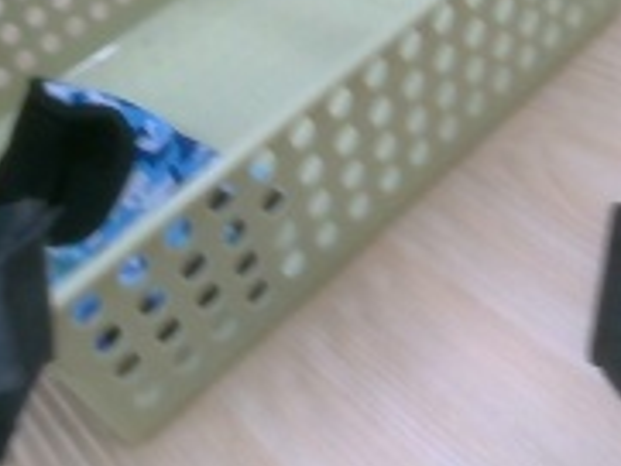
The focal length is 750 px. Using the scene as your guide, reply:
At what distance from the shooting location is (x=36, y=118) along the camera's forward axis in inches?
10.99

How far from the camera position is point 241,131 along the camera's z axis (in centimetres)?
31.3

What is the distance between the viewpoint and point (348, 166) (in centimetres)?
23.0

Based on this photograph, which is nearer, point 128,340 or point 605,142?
point 128,340

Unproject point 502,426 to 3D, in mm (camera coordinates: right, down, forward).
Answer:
(54, 54, 218)

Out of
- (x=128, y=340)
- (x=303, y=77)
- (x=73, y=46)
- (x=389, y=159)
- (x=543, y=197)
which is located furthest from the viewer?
(x=73, y=46)

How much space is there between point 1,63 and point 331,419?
0.754ft

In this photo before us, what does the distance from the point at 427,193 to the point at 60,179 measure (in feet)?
0.442

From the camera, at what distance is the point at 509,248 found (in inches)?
10.02

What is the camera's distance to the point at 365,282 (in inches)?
10.09

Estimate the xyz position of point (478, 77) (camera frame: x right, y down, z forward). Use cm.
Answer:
(5.7, -5.4, 25.8)

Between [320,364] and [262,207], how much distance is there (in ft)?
0.197

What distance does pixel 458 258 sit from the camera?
25.6 cm

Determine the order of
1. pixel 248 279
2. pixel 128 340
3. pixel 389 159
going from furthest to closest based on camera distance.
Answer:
pixel 389 159, pixel 248 279, pixel 128 340

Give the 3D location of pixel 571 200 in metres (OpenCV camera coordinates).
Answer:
(0.088, -0.011, 0.262)

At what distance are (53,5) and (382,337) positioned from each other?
0.226 m

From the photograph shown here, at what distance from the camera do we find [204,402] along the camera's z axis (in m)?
0.239

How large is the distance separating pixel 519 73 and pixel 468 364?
11.2cm

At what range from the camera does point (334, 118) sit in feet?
0.696

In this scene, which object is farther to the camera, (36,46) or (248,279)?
(36,46)

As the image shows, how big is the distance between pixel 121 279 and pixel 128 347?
0.024 meters

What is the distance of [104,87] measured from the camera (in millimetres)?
353
